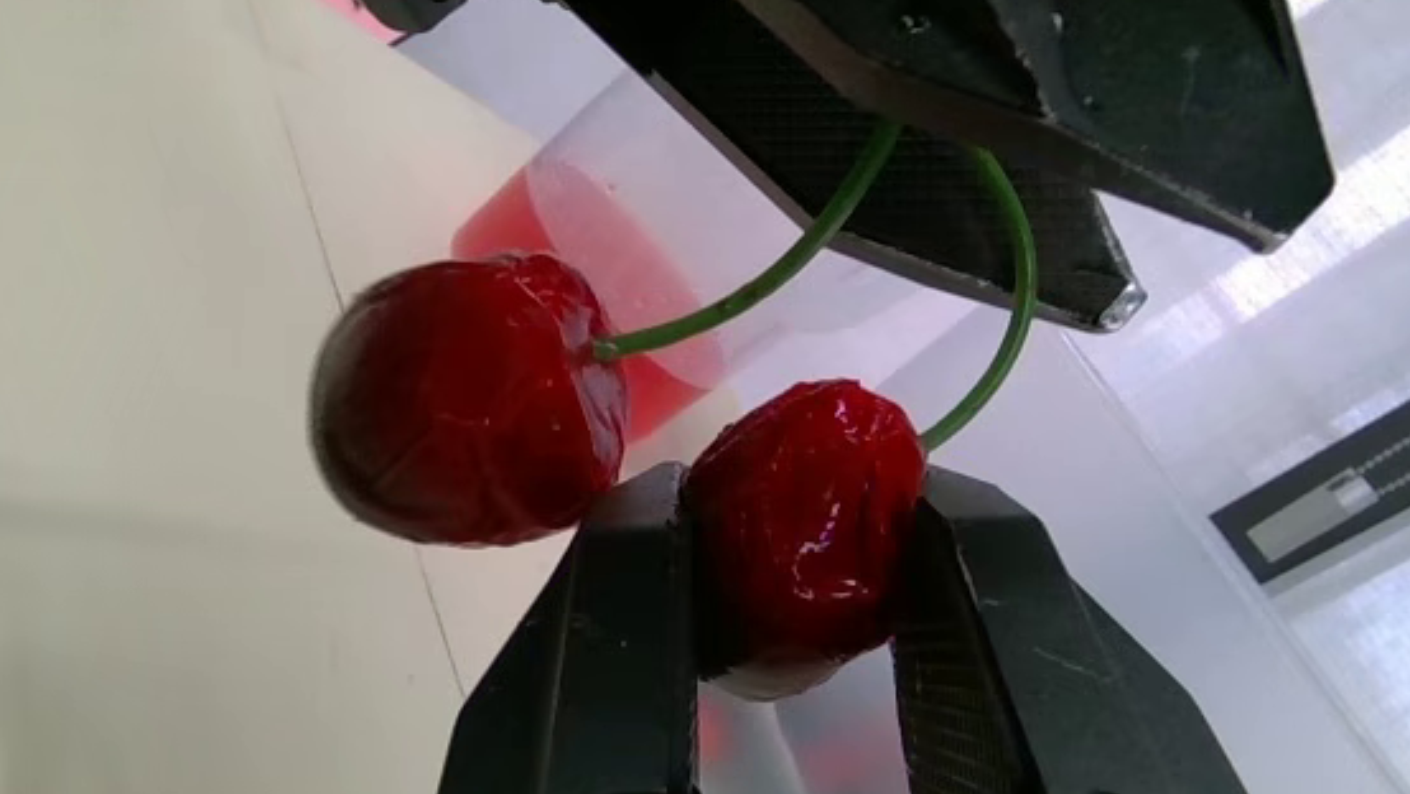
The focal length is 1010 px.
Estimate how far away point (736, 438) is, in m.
0.089
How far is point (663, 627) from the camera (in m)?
0.067
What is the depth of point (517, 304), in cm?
8.5
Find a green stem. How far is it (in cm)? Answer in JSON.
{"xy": [876, 153], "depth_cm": 9.4}
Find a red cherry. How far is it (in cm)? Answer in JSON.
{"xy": [469, 416], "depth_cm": 8.4}
